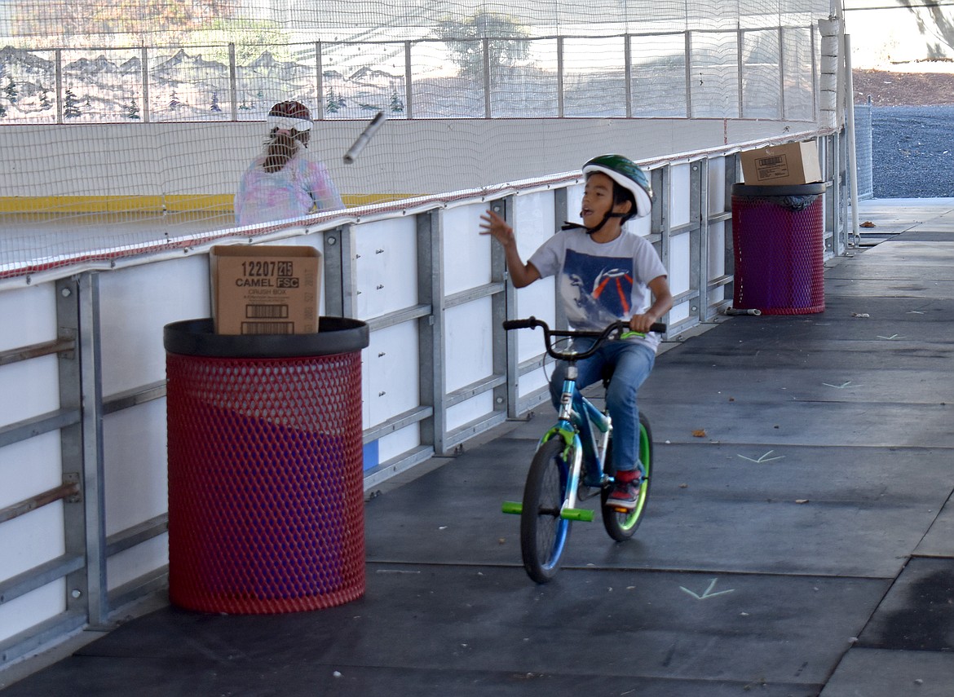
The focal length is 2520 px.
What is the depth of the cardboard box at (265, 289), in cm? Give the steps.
Endpoints: (211, 289), (320, 289)
Physical size ≈ 35.8 cm
Size in the image = 320 - 211 = 109 px
Distance = focal length * physical size / size in the image = 2520 * 35.8 / 109 = 827.7 cm
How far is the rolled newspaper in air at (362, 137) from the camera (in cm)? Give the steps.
Endpoints: (384, 112), (344, 164)
Physical size ≈ 30.5 cm
Size in the image = sqrt((384 - 344)^2 + (164 - 112)^2) = 66 px
Distance = focal length * physical size / size in the image = 2520 * 30.5 / 66 = 1164.5 cm
